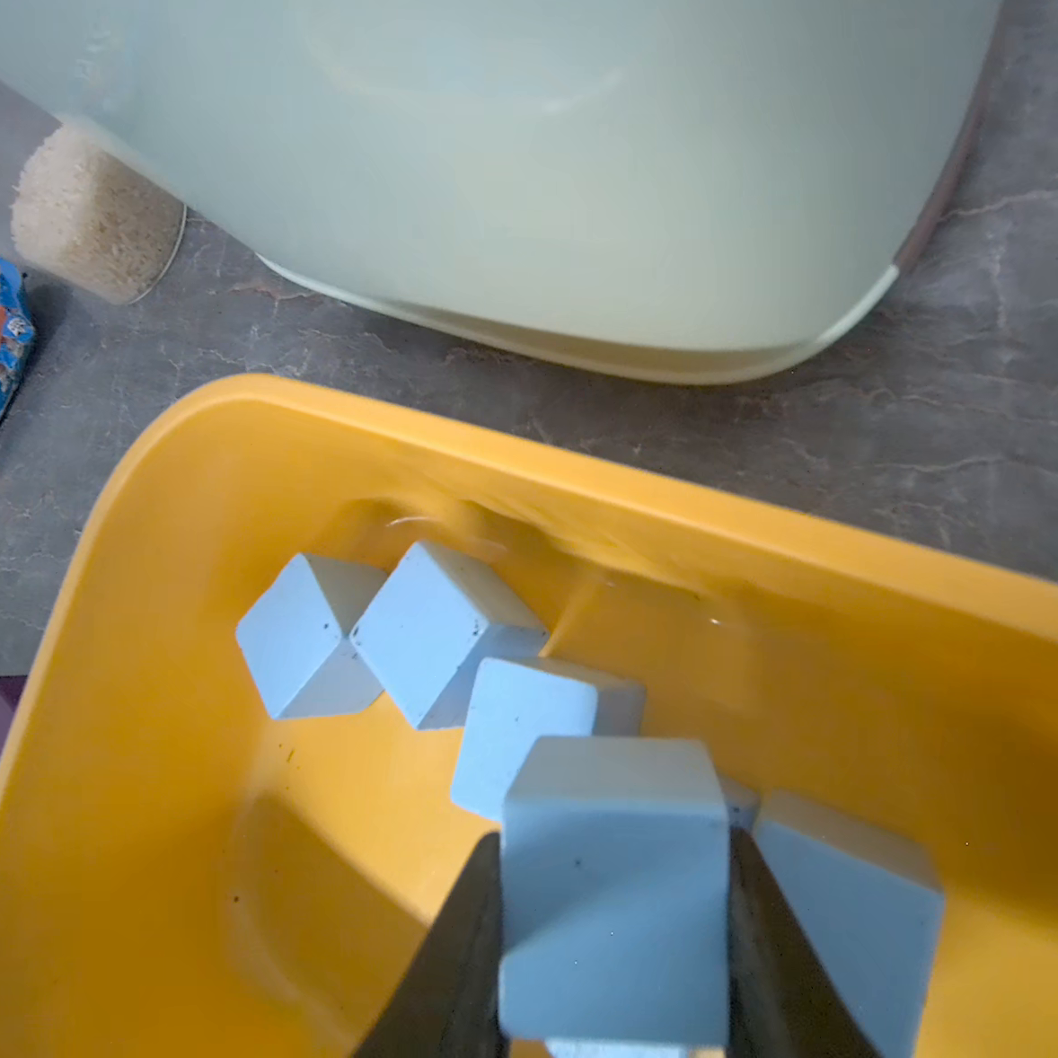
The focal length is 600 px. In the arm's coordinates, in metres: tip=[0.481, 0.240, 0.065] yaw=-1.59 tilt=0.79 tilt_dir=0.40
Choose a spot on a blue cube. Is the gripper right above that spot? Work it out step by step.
Blue cube: pixel (606, 930)
Where the gripper would land: (613, 860)
Offset right in the picture ≈ 0.005 m
Offset up in the picture ≈ -0.004 m
Picture right, in the arm's axes = (cos(yaw), sin(yaw)) = (cos(-1.59), sin(-1.59)) = (-0.019, -1.000)
Picture up, in the arm's axes = (-sin(yaw), cos(yaw)) = (1.000, -0.019)
Move = offset right * picture right + offset up * picture up = 0.005 * (-0.019, -1.000) + (-0.004) * (1.000, -0.019) = (-0.004, -0.005) m
Goal = tip + move = (0.481, 0.240) + (-0.004, -0.005) = (0.477, 0.235) m
Distance to move = sqrt((-0.004)^2 + (-0.005)^2) = 0.006 m
Lined up (within 0.02 m)? 0.006 < 0.02, so yes
